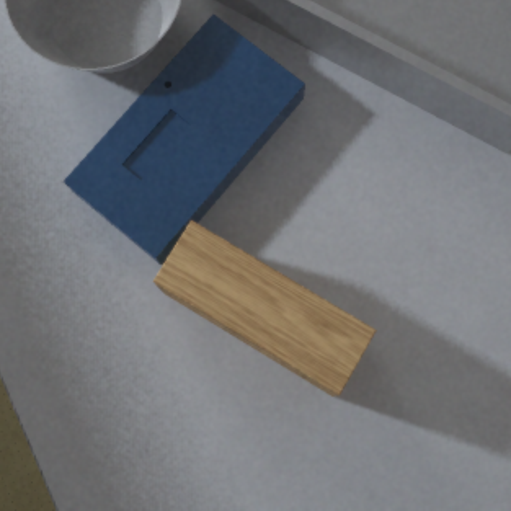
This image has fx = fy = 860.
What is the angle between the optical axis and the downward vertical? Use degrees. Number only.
10
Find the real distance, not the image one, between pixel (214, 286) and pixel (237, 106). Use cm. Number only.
14
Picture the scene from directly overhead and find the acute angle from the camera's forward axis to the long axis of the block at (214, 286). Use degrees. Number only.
54
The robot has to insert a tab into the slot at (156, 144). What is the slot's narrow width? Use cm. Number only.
2
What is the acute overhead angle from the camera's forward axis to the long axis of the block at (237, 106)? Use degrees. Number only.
44
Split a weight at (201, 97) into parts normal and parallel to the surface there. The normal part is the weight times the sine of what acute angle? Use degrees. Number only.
90
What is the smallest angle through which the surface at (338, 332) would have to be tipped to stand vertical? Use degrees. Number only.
90
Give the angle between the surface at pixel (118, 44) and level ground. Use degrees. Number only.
0
